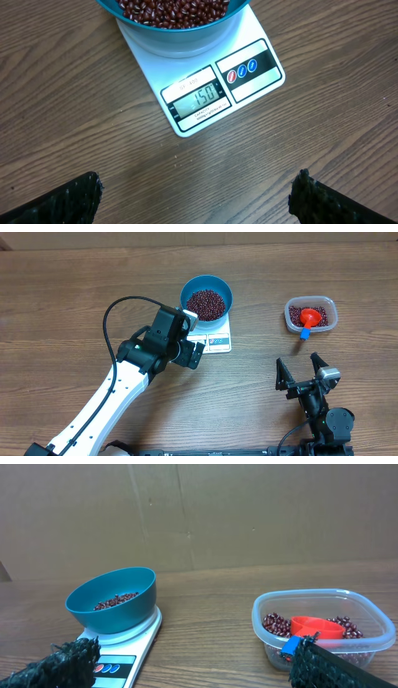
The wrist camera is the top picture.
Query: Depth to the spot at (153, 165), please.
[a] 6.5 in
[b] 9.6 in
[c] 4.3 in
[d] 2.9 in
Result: b
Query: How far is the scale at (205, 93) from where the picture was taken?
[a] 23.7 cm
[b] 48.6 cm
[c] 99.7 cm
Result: a
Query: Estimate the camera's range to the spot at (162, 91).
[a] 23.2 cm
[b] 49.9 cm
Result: a
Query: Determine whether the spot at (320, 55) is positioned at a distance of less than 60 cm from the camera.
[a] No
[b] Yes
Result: b
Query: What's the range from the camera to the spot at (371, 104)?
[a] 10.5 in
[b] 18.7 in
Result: a
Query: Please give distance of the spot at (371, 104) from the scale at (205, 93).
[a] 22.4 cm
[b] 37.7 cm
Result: a
